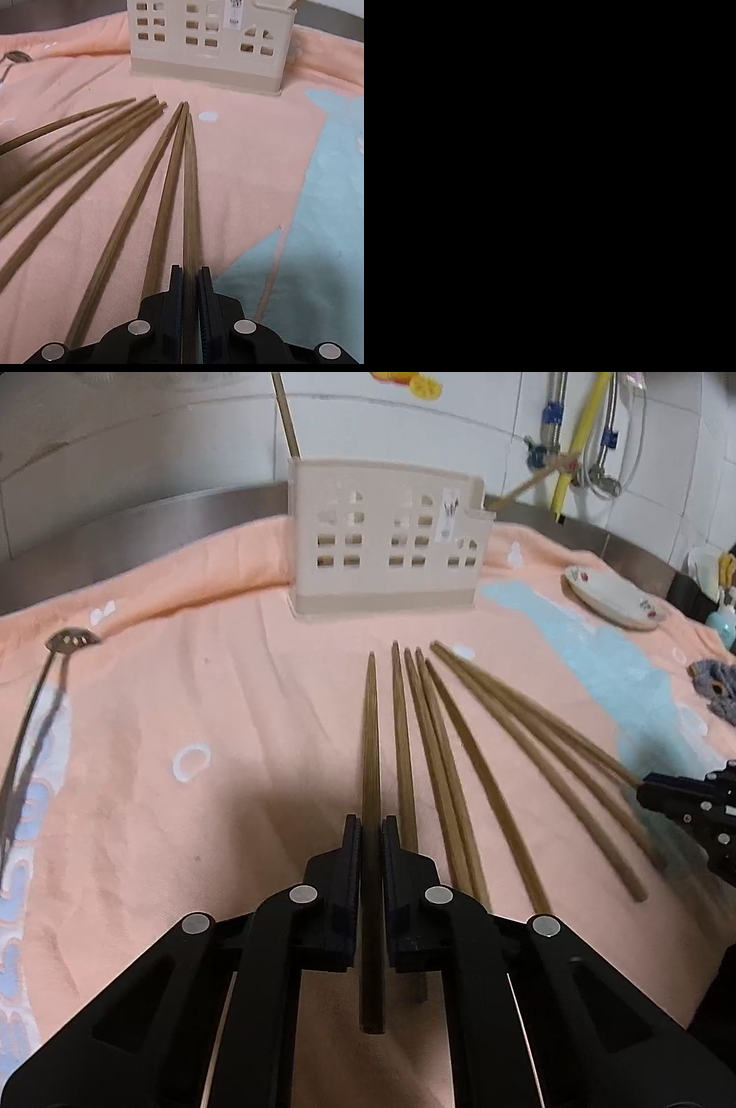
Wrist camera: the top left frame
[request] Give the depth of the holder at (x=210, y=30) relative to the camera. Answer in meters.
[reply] ~0.268 meters
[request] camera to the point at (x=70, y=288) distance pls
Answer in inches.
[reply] ~5.2 inches
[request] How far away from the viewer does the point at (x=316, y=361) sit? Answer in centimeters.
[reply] ~5.7 centimeters
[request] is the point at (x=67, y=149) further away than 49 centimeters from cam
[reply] no
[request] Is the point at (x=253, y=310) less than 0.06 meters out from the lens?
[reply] no
